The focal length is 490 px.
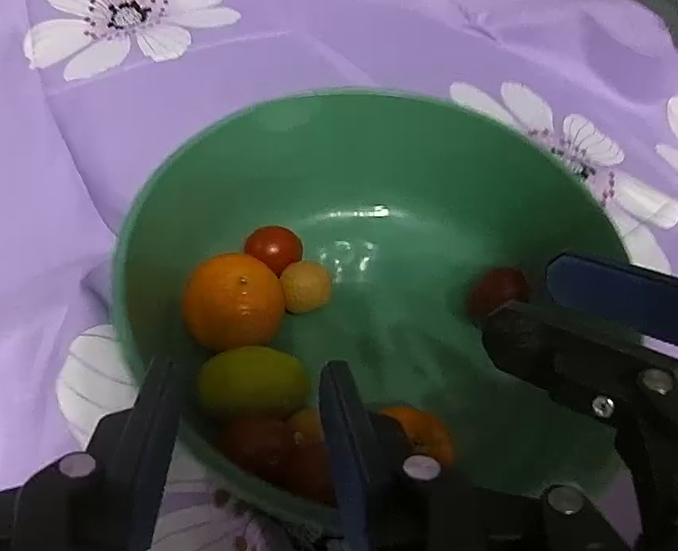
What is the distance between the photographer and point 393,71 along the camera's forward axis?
16.43 inches

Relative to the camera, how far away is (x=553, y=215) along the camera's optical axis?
22.0cm

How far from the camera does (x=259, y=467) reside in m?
0.159

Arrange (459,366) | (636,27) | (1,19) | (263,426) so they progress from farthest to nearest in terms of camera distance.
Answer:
(636,27)
(1,19)
(459,366)
(263,426)

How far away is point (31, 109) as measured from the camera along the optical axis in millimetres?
317

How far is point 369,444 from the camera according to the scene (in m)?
0.086

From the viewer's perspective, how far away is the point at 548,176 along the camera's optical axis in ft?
0.706

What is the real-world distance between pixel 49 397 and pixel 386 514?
0.165 metres

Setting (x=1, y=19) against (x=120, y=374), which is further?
(x=1, y=19)

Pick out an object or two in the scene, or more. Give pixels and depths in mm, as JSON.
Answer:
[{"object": "green-yellow fruit", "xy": [252, 383], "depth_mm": 182}, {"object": "cherry tomato", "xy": [272, 250], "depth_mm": 234}, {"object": "small yellow fruit", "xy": [306, 286], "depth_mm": 230}, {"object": "blurred red tomato", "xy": [497, 289], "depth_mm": 238}, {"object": "dark red tomato", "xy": [254, 444], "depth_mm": 164}, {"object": "green bowl", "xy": [333, 105], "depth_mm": 235}]

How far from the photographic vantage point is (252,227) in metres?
0.241

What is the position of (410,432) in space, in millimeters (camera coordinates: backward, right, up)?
(-172, 27, -57)

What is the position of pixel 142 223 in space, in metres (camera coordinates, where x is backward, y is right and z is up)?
(-0.174, -0.074, 0.020)

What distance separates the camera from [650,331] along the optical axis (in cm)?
12.1

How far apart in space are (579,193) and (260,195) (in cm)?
15.4

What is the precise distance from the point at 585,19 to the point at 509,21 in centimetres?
10.0

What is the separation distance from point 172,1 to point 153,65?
16.2 centimetres

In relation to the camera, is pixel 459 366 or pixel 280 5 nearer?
pixel 459 366
